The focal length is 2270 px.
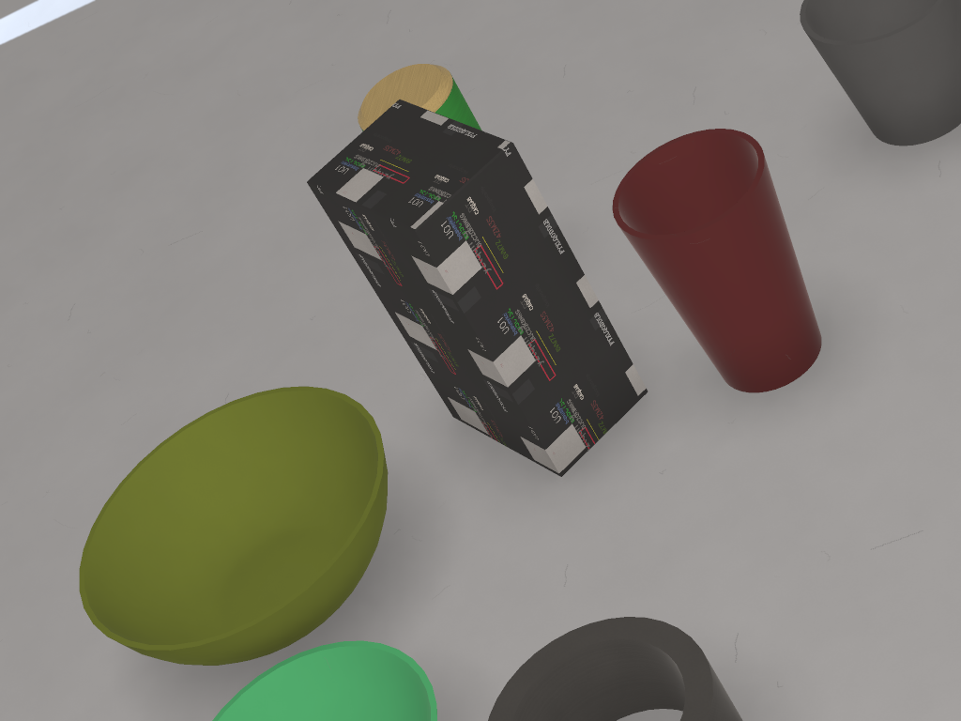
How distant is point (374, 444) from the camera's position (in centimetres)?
109.6

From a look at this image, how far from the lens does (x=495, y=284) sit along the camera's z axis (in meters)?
1.033

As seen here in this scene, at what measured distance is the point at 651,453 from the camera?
108.0 centimetres

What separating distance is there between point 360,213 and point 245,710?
0.761 ft

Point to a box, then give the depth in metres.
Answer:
(480, 283), 1.027 metres

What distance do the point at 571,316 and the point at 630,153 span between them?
0.725ft

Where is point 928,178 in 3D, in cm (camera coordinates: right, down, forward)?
(22.4, -9.1, 113.7)

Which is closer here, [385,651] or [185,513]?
[385,651]

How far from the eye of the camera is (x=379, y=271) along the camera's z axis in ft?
3.537

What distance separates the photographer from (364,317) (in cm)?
125.8

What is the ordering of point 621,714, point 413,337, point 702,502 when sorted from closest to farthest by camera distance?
point 621,714, point 702,502, point 413,337

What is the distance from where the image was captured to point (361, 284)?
4.206 feet

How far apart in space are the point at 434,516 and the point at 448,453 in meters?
0.043

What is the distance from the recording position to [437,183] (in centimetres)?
101.5

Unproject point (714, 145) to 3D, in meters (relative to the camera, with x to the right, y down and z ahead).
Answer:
(0.108, -0.099, 1.051)

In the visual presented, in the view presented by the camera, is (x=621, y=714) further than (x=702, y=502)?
No

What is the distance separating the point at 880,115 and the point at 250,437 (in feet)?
1.180

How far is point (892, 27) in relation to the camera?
3.875ft
